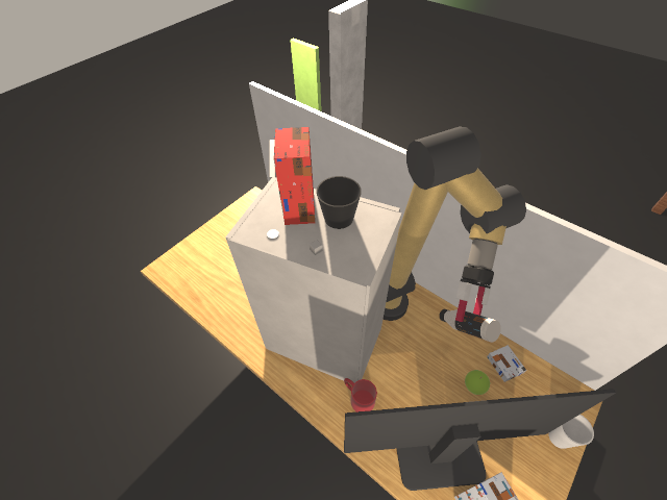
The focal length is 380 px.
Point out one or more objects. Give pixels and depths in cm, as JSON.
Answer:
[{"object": "bottle", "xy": [473, 324], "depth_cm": 83.0}, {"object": "cup", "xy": [574, 431], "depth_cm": 102.5}, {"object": "mug", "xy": [362, 394], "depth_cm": 112.6}]

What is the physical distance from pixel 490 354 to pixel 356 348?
485mm

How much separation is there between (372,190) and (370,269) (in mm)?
639

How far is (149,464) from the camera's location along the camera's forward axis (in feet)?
5.212

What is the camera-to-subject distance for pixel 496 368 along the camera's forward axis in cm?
116.1

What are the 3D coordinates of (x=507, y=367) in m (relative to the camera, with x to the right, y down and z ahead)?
(0.517, 0.349, 1.143)

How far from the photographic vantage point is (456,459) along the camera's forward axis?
101.0 cm

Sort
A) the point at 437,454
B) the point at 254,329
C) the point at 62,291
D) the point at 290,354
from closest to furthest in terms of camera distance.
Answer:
the point at 437,454 < the point at 290,354 < the point at 254,329 < the point at 62,291

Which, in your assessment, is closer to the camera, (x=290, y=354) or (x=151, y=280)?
(x=290, y=354)

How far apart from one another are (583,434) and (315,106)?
7.935 feet

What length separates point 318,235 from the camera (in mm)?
802

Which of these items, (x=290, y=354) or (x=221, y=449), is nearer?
(x=290, y=354)

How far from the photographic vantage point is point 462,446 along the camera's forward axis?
2.812ft

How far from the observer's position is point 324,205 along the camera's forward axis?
0.756 m

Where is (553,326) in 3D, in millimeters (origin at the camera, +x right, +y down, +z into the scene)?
(681, 237, 1186)

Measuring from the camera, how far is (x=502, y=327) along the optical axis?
1.346 meters

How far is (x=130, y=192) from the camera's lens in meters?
2.623

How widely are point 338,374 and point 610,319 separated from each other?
761 mm
